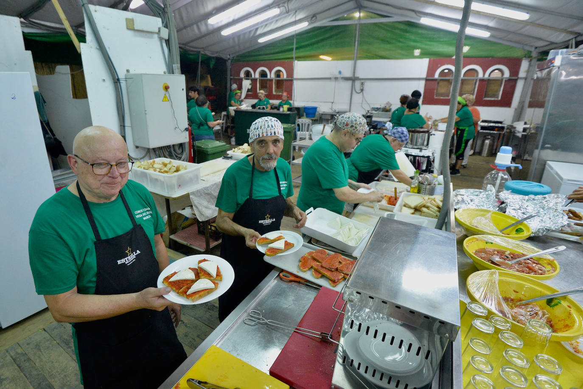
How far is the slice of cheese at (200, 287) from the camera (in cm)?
136.4
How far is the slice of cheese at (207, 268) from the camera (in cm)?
153.6
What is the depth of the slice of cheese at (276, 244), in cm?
182.0
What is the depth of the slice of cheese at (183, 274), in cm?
143.3
